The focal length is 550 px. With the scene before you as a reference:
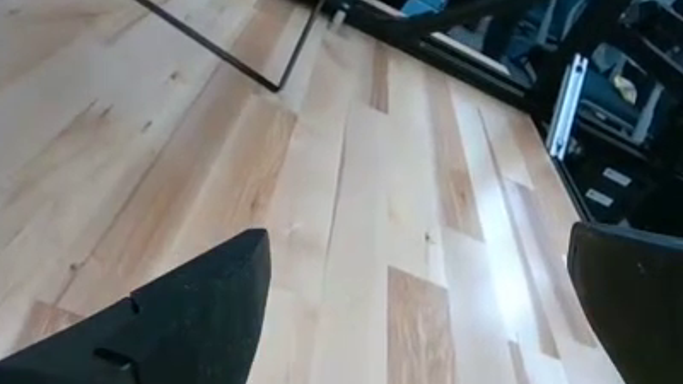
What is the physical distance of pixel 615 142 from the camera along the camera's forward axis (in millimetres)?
814

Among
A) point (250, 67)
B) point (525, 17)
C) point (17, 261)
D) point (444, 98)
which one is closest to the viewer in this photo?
point (17, 261)

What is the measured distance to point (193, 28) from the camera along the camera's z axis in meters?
0.518

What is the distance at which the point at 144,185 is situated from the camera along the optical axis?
1.084ft

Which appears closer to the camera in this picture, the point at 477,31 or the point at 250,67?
the point at 250,67

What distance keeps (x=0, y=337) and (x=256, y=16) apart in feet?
1.515

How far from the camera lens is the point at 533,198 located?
1.839 ft

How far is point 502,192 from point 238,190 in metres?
0.285

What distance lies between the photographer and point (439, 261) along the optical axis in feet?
1.321

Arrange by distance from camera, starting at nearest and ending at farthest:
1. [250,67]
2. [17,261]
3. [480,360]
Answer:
[17,261], [480,360], [250,67]

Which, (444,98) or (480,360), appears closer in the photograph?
(480,360)

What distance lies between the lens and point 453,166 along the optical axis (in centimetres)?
53.4

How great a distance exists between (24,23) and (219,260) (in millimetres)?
399

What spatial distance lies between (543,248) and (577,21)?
0.394m

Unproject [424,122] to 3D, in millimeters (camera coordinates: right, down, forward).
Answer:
(89, -75, 587)

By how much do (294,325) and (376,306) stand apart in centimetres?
5.9

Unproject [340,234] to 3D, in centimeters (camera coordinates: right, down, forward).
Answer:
(0.0, 2.8, 37.7)

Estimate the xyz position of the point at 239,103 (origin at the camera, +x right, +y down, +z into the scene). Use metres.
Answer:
(-0.082, -0.073, 0.452)

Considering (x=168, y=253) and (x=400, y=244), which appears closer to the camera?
(x=168, y=253)

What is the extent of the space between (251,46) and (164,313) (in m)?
0.500

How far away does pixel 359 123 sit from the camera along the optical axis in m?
0.516

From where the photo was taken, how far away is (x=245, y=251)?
0.094 m

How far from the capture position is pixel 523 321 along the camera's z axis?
390 millimetres
